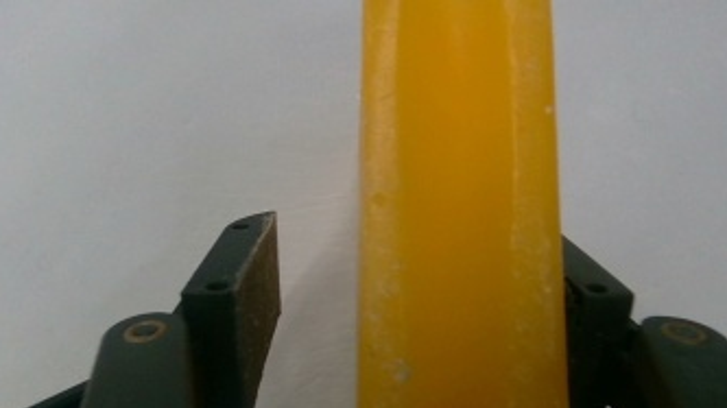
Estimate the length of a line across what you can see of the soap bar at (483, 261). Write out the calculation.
Actual size ≈ 2.7 cm
Opposite edges: (361, 261), (559, 261)
Size in pixels = 559 - 361 = 198 px
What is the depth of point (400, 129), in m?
0.07
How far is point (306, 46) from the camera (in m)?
0.14
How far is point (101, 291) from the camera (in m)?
0.14
